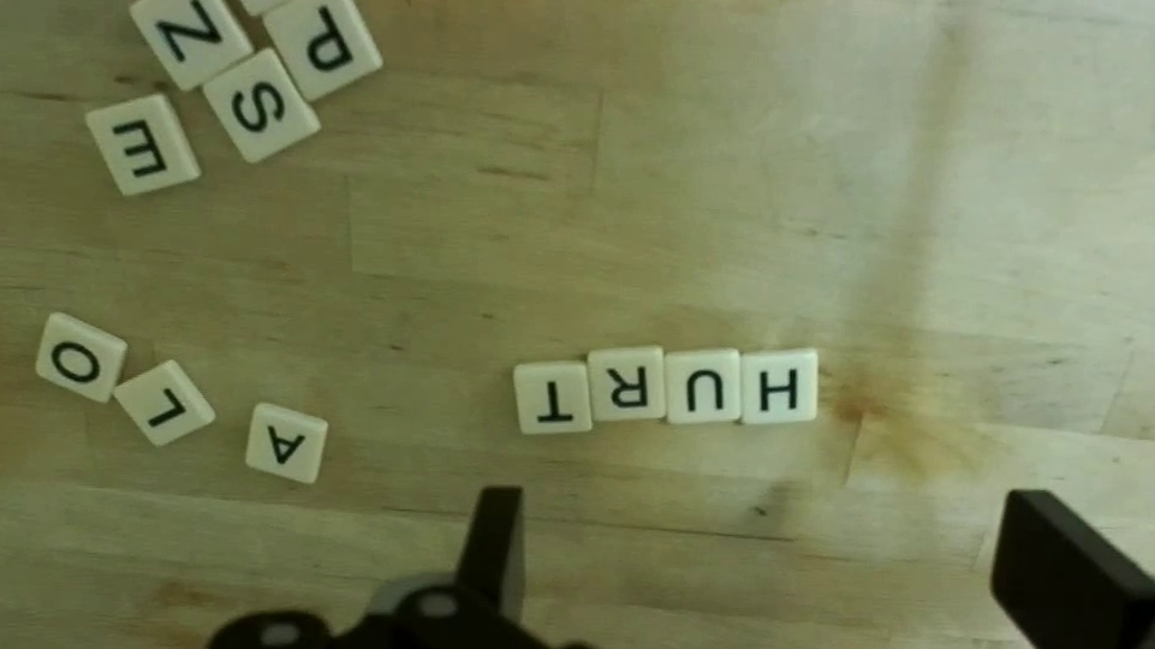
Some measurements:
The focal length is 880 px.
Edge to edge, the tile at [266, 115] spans 0.02m.
